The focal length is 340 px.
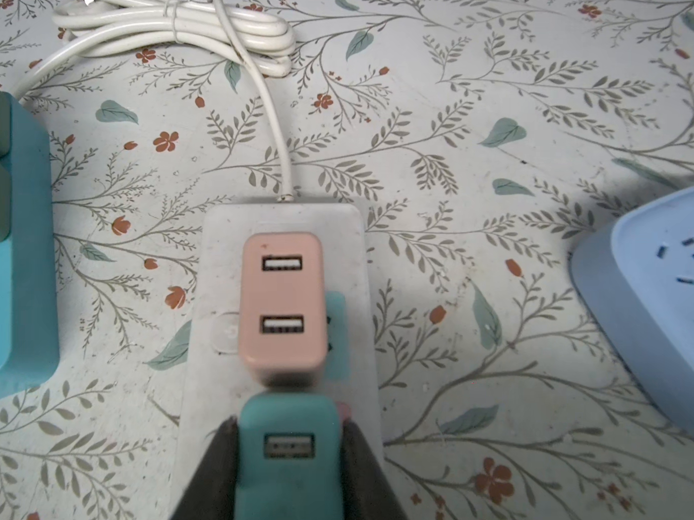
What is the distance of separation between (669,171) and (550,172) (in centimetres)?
6.9

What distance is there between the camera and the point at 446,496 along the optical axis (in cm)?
15.6

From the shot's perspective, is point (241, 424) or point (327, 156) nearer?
point (241, 424)

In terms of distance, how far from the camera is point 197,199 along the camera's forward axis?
191 millimetres

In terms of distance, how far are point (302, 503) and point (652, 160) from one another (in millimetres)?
271

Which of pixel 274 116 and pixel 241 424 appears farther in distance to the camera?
pixel 274 116

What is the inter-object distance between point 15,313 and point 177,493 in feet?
0.337

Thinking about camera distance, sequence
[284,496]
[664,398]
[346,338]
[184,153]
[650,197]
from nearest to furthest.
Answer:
[284,496], [346,338], [664,398], [184,153], [650,197]

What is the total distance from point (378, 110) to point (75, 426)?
0.238 metres

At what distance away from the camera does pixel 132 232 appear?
0.178 metres

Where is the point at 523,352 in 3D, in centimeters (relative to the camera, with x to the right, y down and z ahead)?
(8.3, 4.2, 18.3)

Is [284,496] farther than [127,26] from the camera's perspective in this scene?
No

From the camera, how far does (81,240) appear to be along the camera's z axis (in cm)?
17.2

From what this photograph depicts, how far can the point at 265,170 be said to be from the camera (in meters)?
0.203

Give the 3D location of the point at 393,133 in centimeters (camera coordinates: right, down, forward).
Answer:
(2.8, -7.7, 22.5)

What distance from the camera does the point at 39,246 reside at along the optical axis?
156 millimetres

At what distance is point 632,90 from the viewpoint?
0.259 m

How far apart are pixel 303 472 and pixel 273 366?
2.5 cm

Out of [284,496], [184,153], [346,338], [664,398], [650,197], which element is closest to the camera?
[284,496]

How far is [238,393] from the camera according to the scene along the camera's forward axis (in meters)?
0.129

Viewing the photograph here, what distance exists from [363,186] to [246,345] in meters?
0.137

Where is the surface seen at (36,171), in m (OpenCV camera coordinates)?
(-0.181, -0.049, 0.170)

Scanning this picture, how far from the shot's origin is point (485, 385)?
175 millimetres
